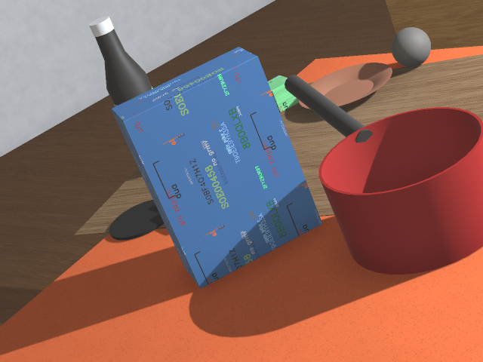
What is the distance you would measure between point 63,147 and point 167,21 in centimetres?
91.9

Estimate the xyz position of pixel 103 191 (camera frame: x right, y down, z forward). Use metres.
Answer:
(-0.509, 0.038, 3.566)

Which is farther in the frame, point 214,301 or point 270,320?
point 214,301

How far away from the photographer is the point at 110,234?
1.263 metres

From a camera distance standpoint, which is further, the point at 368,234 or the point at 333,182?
the point at 333,182

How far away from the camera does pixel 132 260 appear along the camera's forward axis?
1.184 metres

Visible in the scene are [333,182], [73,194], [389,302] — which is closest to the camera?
[389,302]

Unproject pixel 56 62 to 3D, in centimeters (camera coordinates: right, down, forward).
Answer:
(-84.9, -54.7, 444.0)

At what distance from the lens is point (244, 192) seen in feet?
3.424

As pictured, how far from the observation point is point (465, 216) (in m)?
0.913

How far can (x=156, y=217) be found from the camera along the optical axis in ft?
4.120

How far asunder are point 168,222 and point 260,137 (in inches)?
5.27

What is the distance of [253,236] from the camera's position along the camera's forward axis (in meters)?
1.063

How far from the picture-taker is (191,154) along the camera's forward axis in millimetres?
1010

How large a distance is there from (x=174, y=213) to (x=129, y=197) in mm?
347

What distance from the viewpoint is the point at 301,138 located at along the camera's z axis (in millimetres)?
1319

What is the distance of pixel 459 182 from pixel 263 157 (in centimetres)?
22.8
